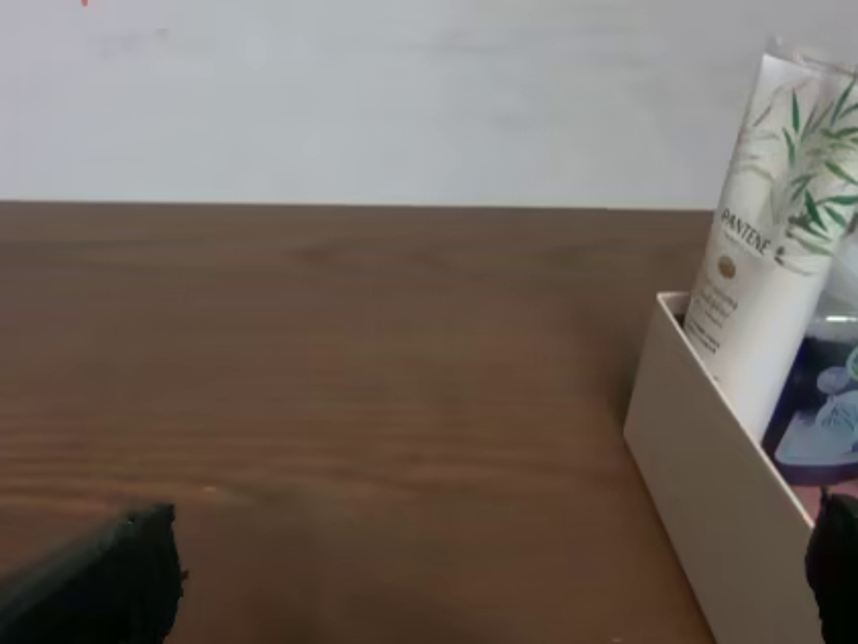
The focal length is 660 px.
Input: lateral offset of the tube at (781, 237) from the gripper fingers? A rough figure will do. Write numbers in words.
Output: right by eleven centimetres
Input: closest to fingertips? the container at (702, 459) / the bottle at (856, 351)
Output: the container
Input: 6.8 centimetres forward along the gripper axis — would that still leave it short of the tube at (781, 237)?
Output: yes
